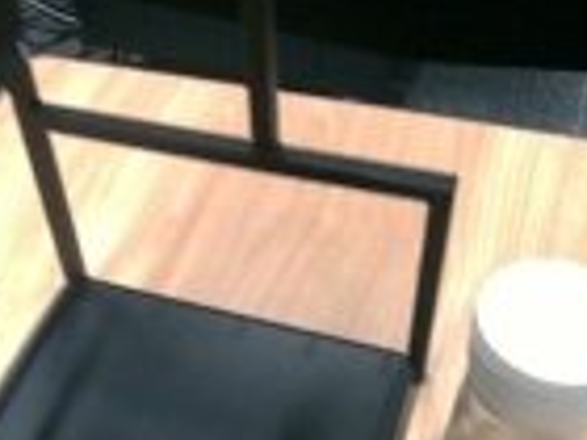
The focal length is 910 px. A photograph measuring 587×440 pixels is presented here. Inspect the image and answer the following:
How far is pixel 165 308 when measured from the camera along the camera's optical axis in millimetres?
504

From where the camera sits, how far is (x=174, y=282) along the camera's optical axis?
1.689ft

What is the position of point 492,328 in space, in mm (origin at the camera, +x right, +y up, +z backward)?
(67, -38, -317)

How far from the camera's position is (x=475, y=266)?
52.9 cm

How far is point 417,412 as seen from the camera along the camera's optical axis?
46.3cm

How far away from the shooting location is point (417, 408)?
18.29 inches

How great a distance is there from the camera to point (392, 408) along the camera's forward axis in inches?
17.72

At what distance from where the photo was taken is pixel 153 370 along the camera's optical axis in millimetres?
473

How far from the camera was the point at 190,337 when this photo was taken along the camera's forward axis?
488 mm

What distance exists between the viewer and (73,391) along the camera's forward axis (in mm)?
464
